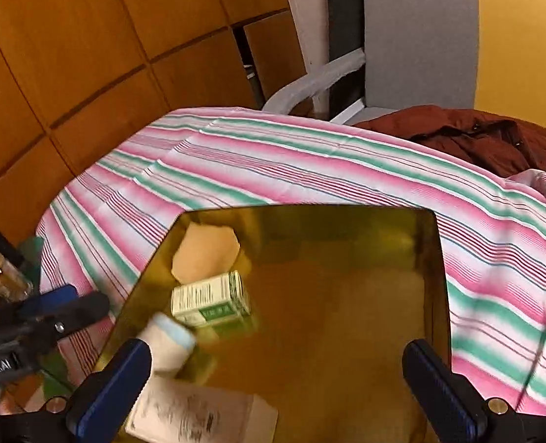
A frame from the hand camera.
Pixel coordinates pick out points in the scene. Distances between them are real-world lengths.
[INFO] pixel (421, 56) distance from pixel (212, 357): 92.3 cm
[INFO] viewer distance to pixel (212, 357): 25.5 cm
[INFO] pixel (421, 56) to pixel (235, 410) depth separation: 56.2 cm
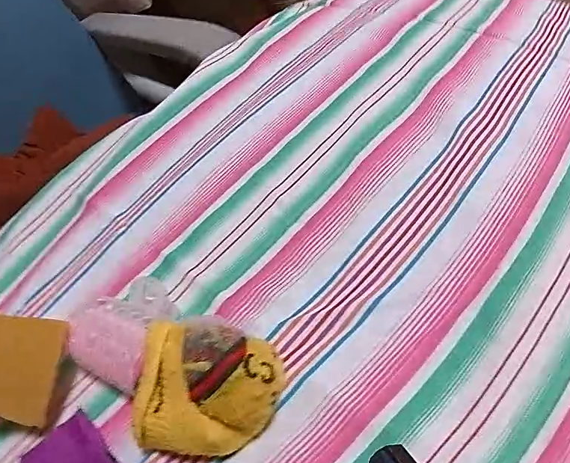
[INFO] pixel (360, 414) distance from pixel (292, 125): 22.0 cm
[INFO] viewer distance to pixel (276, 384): 18.2 cm
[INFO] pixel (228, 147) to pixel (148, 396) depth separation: 16.4 cm
